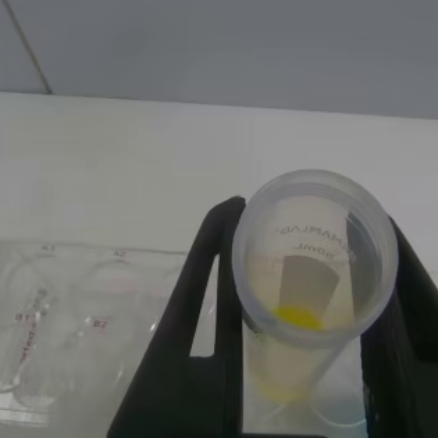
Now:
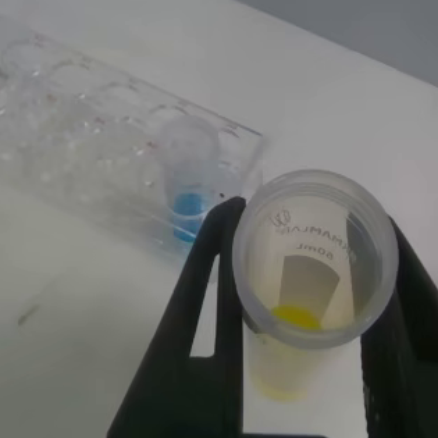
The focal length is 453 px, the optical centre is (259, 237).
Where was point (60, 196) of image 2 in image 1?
hidden
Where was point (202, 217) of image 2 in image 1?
out of view
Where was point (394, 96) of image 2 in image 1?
out of view
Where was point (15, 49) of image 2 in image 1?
[61, 256]
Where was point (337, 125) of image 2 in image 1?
out of view
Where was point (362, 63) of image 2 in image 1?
out of view
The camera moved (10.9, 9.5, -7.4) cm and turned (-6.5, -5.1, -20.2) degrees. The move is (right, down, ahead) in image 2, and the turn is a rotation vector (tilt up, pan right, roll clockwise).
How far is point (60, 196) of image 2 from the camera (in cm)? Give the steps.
Same point in image 1: hidden, so can't triangulate
Depth by eye ≈ 32.9 cm
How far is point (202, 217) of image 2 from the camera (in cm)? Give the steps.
Same point in image 1: out of view, so can't triangulate
Depth by eye ≈ 27.9 cm
